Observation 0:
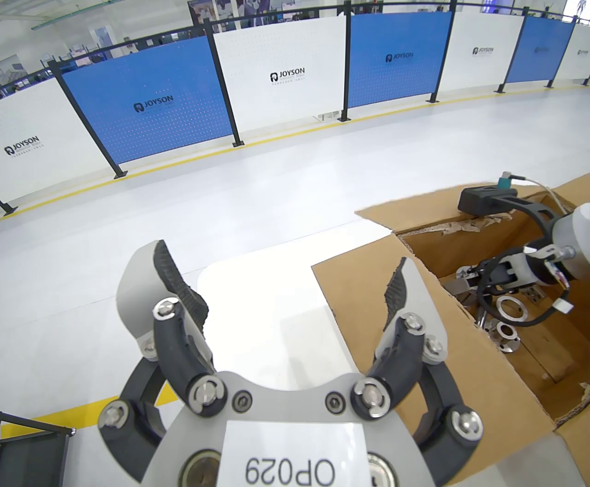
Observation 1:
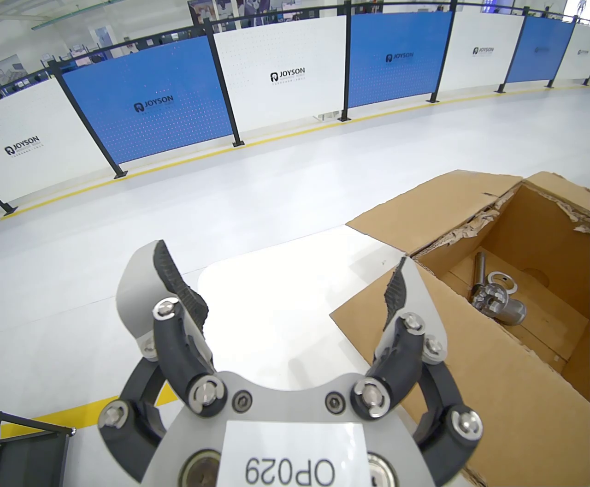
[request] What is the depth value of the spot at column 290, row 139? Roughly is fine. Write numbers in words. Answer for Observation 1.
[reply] two hundred sixty-seven centimetres
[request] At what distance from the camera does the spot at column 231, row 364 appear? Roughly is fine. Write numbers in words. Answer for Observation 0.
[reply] thirty-five centimetres
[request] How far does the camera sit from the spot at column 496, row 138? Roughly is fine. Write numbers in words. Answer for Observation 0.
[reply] two hundred seventeen centimetres
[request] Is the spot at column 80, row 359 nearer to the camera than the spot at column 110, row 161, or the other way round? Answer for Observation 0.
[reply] the spot at column 80, row 359
